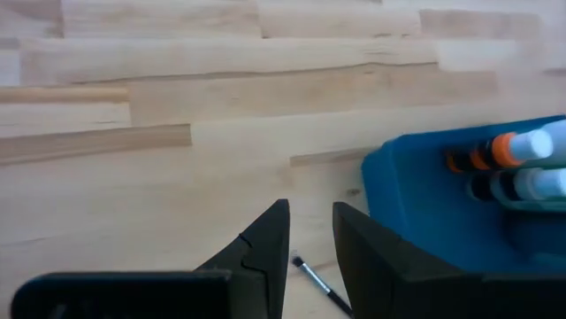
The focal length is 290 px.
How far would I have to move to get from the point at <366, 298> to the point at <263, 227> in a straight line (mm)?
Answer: Somewhere around 33 mm.
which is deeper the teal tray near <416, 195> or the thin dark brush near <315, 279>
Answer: The teal tray.
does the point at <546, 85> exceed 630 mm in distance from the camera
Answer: no
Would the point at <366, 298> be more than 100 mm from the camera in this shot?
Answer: no
